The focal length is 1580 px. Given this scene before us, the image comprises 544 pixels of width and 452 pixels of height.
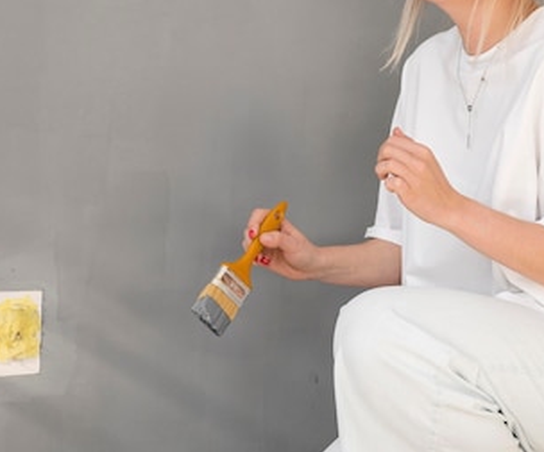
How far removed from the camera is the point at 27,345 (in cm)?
212

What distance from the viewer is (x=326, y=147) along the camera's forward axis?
237 cm

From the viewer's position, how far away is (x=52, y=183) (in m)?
2.13

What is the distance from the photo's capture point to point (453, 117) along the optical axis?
218 centimetres

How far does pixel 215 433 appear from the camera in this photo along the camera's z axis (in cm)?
230

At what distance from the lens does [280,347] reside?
235 centimetres

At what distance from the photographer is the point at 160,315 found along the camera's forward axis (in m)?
2.23

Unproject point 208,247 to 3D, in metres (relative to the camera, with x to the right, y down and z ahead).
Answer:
(-0.09, 0.03, 2.26)

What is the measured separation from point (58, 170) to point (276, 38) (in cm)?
40

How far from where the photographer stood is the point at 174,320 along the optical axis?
88.3 inches

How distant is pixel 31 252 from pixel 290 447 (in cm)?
53

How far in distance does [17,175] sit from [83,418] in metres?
0.35

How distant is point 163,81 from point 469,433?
2.20 ft

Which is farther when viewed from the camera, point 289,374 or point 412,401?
point 289,374

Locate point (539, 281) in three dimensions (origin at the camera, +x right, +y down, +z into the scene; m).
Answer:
(0.33, 0.07, 1.96)

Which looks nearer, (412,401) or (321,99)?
(412,401)

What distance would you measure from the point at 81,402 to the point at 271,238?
0.35 metres

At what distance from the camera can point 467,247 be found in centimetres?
216

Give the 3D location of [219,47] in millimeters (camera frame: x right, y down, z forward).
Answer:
(-75, -255, 2257)

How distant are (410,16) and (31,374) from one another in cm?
73
